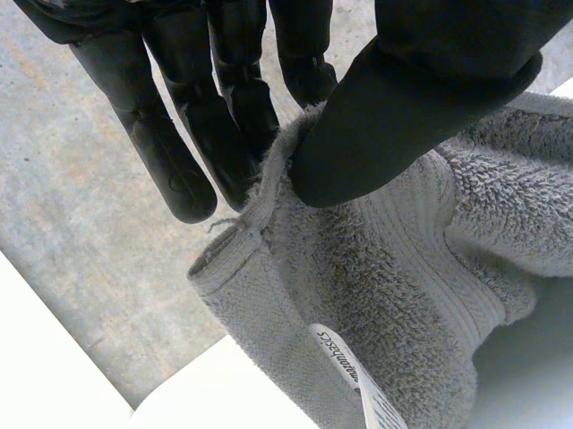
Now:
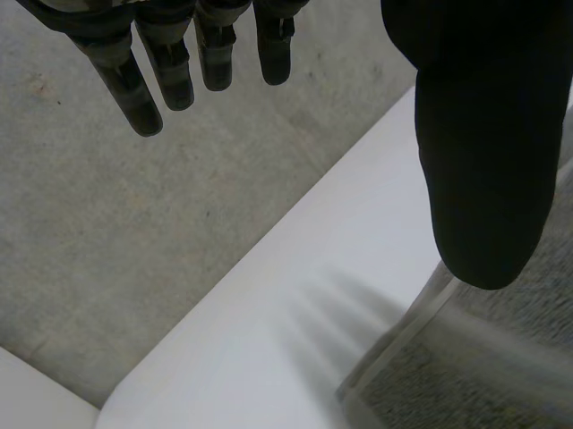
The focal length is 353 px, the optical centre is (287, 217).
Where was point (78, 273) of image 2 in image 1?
[141, 284]
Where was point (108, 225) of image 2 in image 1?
[173, 247]
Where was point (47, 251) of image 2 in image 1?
[121, 260]
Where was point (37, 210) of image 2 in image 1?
[121, 225]
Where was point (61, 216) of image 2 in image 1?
[138, 233]
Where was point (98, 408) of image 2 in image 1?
[133, 409]
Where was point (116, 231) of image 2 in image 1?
[179, 252]
